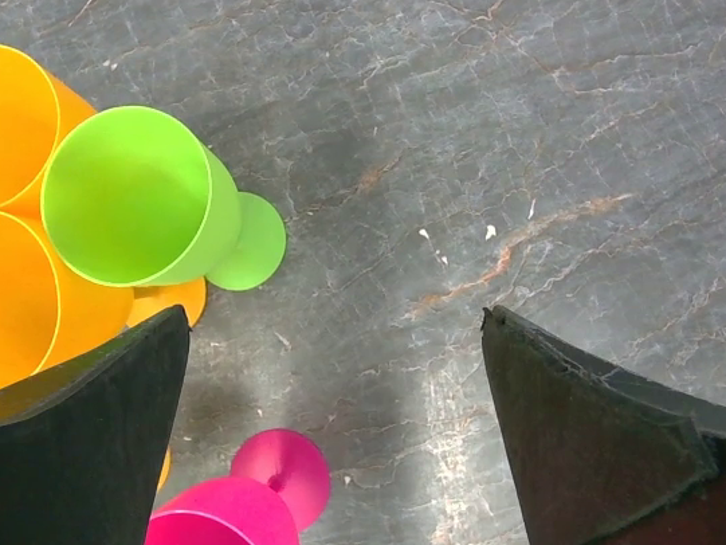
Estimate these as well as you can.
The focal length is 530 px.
Prompt: What distance separates the spot at column 218, row 444 from the camera?
(A) 24.0 centimeters
(B) 38.6 centimeters
Response: B

Prompt: Out of the spot at column 35, row 542 and the spot at column 475, row 457, which is closer in?
(A) the spot at column 475, row 457
(B) the spot at column 35, row 542
Response: B

Prompt: From the camera, how far is the spot at column 77, row 79?
(A) 41.5 centimeters
(B) 9.3 centimeters
(C) 19.6 centimeters
Response: A

Prompt: How far is the spot at column 640, row 502 from me, looking through this camera?
(A) 7.6 centimeters
(B) 2.1 centimeters
(C) 1.1 centimeters
(D) 4.0 centimeters
Response: A

Prompt: What is the depth value of the spot at column 416, row 19?
(A) 24.3 centimeters
(B) 14.9 centimeters
(C) 39.6 centimeters
Response: C

